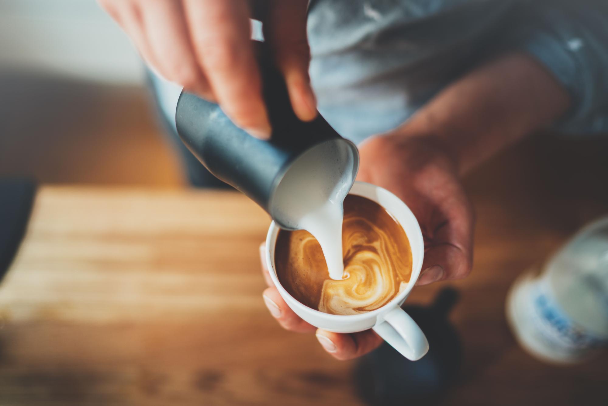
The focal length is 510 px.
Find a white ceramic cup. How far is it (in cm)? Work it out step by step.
Position in the image: (384, 314)
Endpoints: (355, 182), (406, 357)
Apparent size = sqrt((406 - 355)**2 + (357 - 182)**2) = 182 px
Real size ~ 10.8 cm
Distance from the camera = focal length * real size / apparent size = 510 * 10.8 / 182 = 30.3 cm
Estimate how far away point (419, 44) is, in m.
0.418
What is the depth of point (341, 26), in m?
0.397
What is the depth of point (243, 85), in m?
0.233
